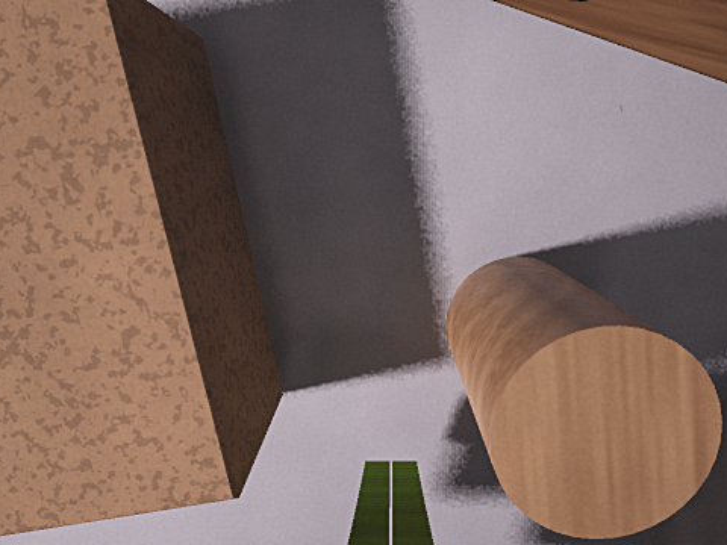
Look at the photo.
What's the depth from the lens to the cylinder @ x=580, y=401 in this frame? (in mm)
The camera is 83 millimeters from the cylinder @ x=580, y=401.
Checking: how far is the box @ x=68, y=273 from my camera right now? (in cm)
I'd estimate 9 centimeters.
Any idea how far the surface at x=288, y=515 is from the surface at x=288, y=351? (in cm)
Roughly 5 centimeters.
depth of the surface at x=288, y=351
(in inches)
About 6 inches.
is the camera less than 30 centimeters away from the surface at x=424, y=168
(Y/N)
Y.
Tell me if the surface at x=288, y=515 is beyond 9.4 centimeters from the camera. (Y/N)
Y.
